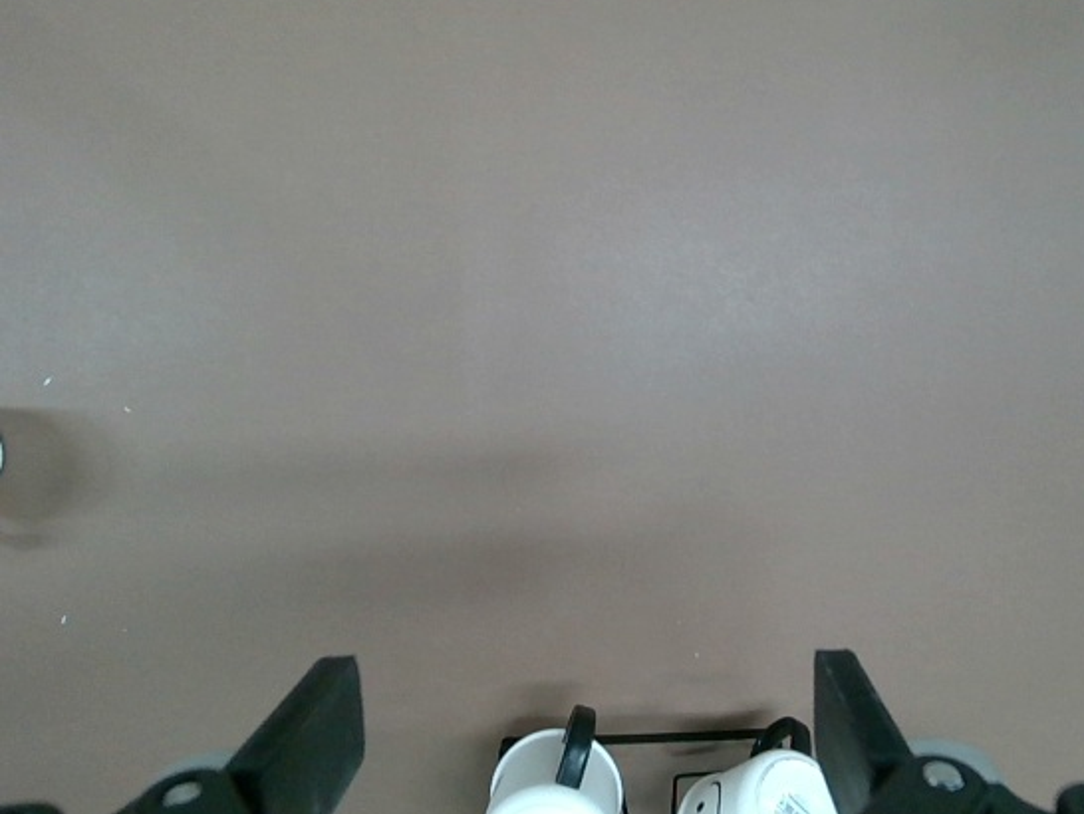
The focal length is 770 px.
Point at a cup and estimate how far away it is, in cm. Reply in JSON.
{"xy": [552, 809], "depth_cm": 45.6}
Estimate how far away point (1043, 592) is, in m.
0.629
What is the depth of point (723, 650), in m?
0.622
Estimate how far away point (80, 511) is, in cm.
59.2
